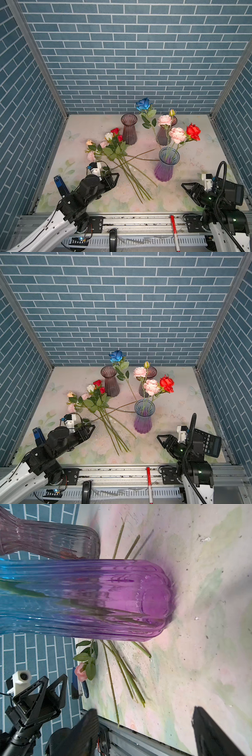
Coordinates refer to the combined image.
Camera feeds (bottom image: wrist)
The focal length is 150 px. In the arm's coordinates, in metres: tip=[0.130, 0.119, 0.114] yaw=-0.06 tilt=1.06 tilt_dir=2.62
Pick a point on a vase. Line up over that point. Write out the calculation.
Vase: at (63, 598)
Spot straight below the gripper: (231, 678)
Gap right in the image: about -0.099 m
Gap up in the image: about 0.073 m
Image right, in the arm's axes = (cos(yaw), sin(yaw)) = (cos(-0.06), sin(-0.06)) = (0.998, -0.060)
Image up, in the arm's axes = (-sin(yaw), cos(yaw)) = (0.060, 0.998)
Move = gap right * image right + gap up * image up = -0.099 * (0.998, -0.060) + 0.073 * (0.060, 0.998) = (-0.094, 0.079) m
Goal = tip + move = (0.130, 0.119) + (-0.094, 0.079) = (0.036, 0.198) m
Distance to move = sqrt((-0.094)^2 + 0.079^2) = 0.123 m
Lined up already (within 0.02 m)? 0.123 >= 0.02, so no
